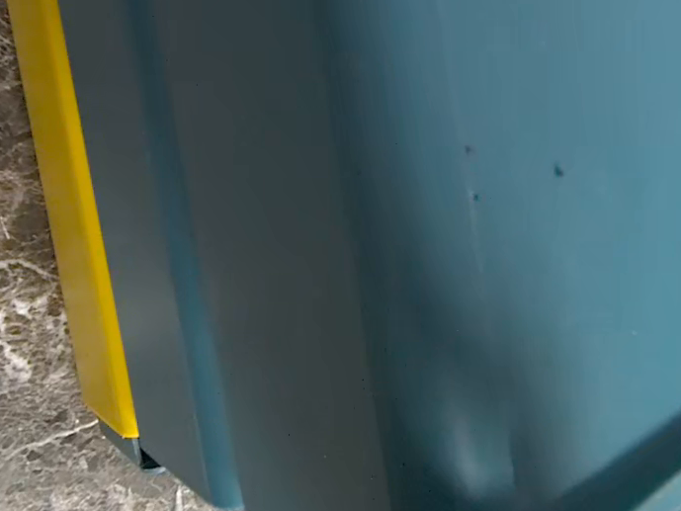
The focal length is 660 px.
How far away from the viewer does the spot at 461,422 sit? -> The spot at 461,422 sits about 8.7 centimeters away.
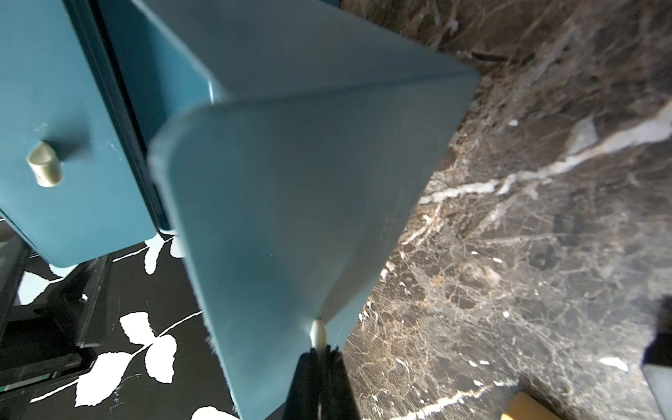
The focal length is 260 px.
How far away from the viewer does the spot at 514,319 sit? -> The spot at 514,319 sits about 14.9 centimeters away.
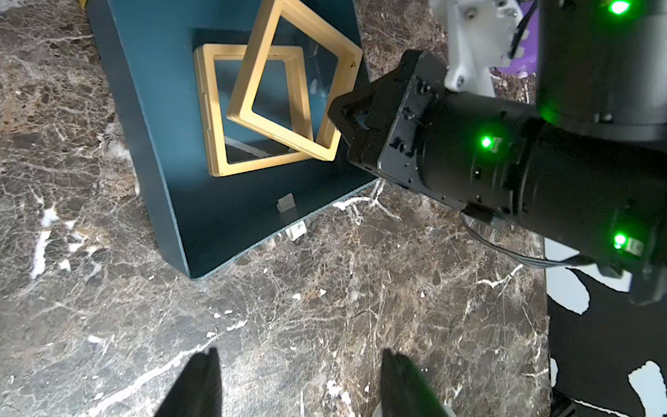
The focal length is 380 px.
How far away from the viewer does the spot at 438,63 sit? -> The spot at 438,63 sits about 19.6 centimeters away.
